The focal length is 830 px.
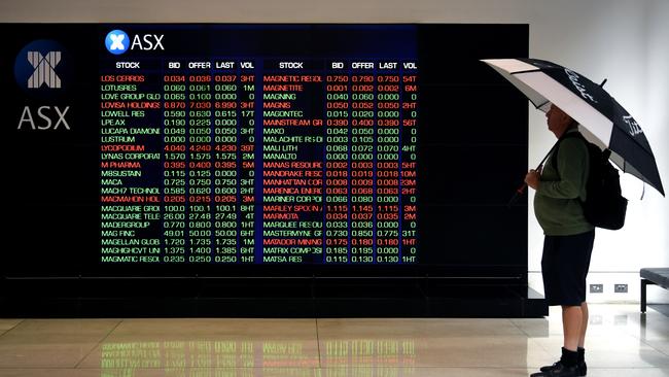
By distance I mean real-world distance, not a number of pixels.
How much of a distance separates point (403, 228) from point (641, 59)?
239 cm

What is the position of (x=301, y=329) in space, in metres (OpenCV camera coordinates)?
(-0.23, 0.99, 5.84)

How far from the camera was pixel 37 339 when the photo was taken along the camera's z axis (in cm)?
547

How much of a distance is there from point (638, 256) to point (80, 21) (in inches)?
190

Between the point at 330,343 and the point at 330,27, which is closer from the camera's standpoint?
the point at 330,343

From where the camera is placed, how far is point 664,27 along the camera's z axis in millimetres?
6723

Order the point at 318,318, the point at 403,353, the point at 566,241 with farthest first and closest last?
the point at 318,318
the point at 403,353
the point at 566,241

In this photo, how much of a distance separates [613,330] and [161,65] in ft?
12.6

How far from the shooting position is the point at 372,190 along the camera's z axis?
6.41 meters

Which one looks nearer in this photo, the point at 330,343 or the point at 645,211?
the point at 330,343

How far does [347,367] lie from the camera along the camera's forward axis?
479 cm

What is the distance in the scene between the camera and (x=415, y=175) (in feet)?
21.1

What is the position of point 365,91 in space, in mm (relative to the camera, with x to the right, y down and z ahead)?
(241, -747, 6391)

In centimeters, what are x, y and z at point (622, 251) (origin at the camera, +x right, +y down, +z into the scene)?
(233, 51, 675)

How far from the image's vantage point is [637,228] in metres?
6.74

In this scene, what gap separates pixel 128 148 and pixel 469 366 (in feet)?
10.2

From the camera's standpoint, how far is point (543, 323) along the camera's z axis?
19.8ft

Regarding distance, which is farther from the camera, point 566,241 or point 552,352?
point 552,352

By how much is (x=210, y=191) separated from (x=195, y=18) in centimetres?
137

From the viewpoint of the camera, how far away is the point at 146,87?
6352 millimetres

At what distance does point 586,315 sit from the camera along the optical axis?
449cm

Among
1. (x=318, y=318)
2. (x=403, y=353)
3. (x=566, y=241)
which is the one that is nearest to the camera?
(x=566, y=241)

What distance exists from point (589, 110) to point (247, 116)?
119 inches
